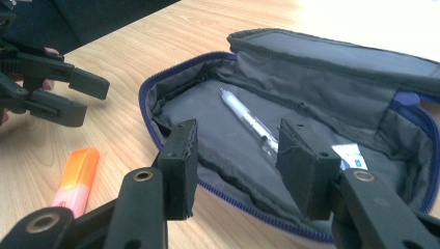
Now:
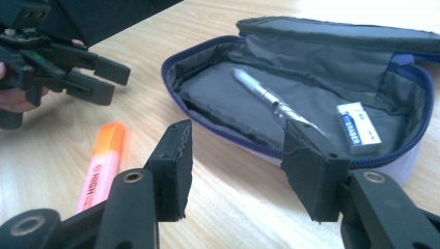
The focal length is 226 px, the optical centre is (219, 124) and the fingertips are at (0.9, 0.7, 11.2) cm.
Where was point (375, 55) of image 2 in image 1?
[376, 90]
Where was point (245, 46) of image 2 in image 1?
[236, 63]
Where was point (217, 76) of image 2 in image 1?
[203, 97]
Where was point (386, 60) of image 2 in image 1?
[388, 97]
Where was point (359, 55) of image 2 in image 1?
[359, 88]
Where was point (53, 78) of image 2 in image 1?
[13, 98]
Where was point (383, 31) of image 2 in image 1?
[385, 59]
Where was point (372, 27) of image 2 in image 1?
[373, 51]
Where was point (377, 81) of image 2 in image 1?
[377, 118]
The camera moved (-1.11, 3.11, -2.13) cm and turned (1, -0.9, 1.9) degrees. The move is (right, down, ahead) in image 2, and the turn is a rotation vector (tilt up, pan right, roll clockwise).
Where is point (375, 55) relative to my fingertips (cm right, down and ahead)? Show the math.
Match in image 1: (376, 90)
Lens distortion: small
With the camera's turn undone = (376, 90) rotated by (-1, 0.9, -1.9) degrees = (380, 88)
Parallax in y = 88 - 55 = 33 px
Pixels from centre = 88 - 124 = -36 px
Depth = (focal length * move down - pixels from centre * move ahead) / parallax = (226 * 3.11 - (-36) * (-2.13)) / 33 = (702.86 - 76.68) / 33 = 626.18 / 33 = 19.0 cm
Right of the camera = (x - centre x) * depth / focal length = (375 - 219) * 19.0 / 226 = 13.1 cm
Down from the camera = (y - centre y) * depth / focal length = (55 - 124) * 19.0 / 226 = -5.8 cm
Offset = (right, down, depth) - fingertips = (13.1, -5.8, 19.0) - (0.9, 0.7, 11.2) = (12.2, -6.5, 7.8) cm
Between the fingers? no
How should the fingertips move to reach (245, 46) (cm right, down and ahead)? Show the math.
Match in image 1: (236, 63)
Lens distortion: small
With the camera's turn undone = (236, 63) rotated by (-1, 0.9, -1.9) degrees = (238, 67)
Parallax in y = 67 - 46 = 21 px
Pixels from centre = 67 - 124 = -57 px
Depth = (focal length * move down - pixels from centre * move ahead) / parallax = (226 * 3.11 - (-57) * (-2.13)) / 21 = (702.86 - 121.41) / 21 = 581.45 / 21 = 27.7 cm
Right of the camera = (x - centre x) * depth / focal length = (245 - 219) * 27.7 / 226 = 3.2 cm
Down from the camera = (y - centre y) * depth / focal length = (46 - 124) * 27.7 / 226 = -9.6 cm
Offset = (right, down, depth) - fingertips = (3.2, -9.6, 27.7) - (0.9, 0.7, 11.2) = (2.3, -10.3, 16.5) cm
Between the fingers? no
